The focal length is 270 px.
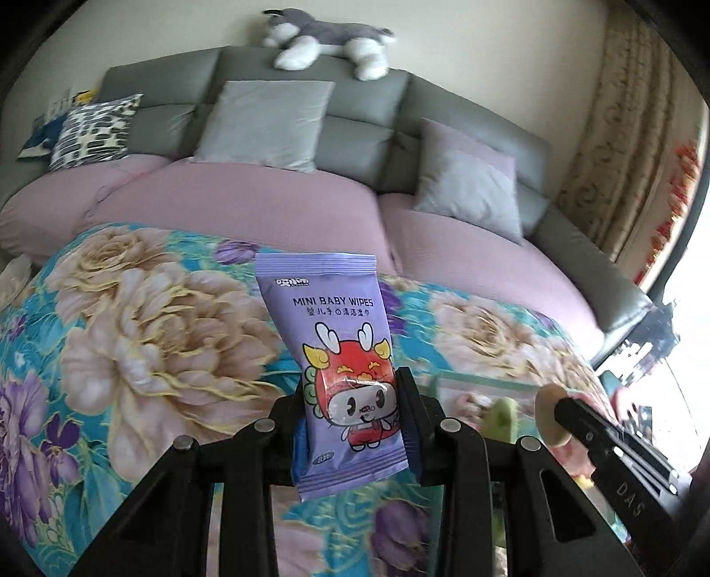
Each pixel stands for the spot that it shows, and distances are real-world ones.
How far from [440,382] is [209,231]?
0.419 m

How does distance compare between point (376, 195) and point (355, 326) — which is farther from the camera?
point (376, 195)

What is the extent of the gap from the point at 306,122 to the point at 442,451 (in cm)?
90.1

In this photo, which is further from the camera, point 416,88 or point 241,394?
point 416,88

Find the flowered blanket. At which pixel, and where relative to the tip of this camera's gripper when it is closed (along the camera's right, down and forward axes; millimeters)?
[147,320], offset (-232, -18, 112)

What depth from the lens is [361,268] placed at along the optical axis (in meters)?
0.128

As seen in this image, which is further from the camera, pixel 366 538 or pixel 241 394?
pixel 241 394

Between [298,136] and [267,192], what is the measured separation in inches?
11.58

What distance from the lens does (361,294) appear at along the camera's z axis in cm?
12.1

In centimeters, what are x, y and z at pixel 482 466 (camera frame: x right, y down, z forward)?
(3.3, 4.1, 5.5)

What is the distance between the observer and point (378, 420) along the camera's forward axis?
0.095 m

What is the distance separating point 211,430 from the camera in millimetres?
193

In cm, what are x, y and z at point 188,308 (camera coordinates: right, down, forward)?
(-19.3, 0.3, 27.7)

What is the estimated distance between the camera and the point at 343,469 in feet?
0.287

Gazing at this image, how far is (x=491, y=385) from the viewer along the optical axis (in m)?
0.285

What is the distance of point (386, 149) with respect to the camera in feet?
2.850

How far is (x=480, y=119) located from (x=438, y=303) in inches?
37.65

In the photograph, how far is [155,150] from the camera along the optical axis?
2.392 feet
